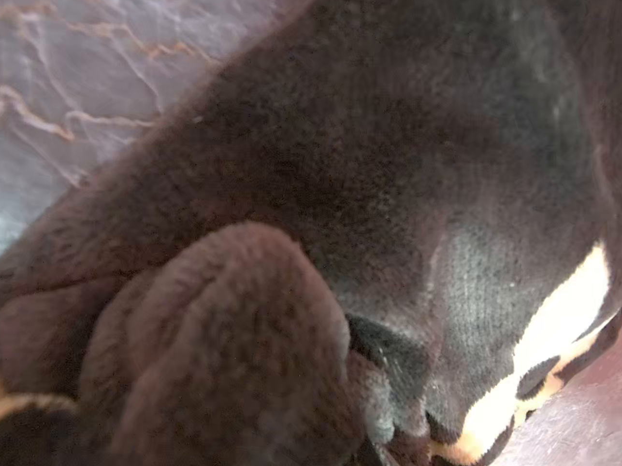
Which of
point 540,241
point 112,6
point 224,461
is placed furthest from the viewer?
point 540,241

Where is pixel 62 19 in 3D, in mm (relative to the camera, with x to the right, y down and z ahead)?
(-51, -41, 67)

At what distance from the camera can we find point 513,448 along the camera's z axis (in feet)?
0.871

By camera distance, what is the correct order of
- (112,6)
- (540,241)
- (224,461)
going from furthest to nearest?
(540,241) → (112,6) → (224,461)

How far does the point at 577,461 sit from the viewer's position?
367mm

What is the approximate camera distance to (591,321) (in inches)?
5.07

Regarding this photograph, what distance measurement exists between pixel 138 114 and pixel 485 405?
17.2 centimetres

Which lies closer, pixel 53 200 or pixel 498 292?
pixel 53 200

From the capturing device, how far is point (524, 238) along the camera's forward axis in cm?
9.5

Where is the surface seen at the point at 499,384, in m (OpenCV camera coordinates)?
(0.083, 0.063, 0.141)

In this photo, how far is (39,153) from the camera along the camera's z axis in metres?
0.073

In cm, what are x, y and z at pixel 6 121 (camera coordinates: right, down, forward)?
(-6.4, -2.2, 6.9)

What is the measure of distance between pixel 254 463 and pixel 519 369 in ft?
0.444

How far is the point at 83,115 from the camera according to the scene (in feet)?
0.242

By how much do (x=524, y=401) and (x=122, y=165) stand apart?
19.9cm

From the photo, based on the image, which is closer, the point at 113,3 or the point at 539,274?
the point at 113,3

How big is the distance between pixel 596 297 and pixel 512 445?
21.0 centimetres

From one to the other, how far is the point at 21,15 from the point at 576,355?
0.779 feet

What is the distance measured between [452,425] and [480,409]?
1.5 cm

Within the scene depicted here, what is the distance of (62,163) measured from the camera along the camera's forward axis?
7.5cm

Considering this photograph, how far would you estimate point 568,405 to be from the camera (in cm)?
28.8

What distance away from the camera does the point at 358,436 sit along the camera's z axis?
0.063 meters

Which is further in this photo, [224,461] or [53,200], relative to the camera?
[53,200]
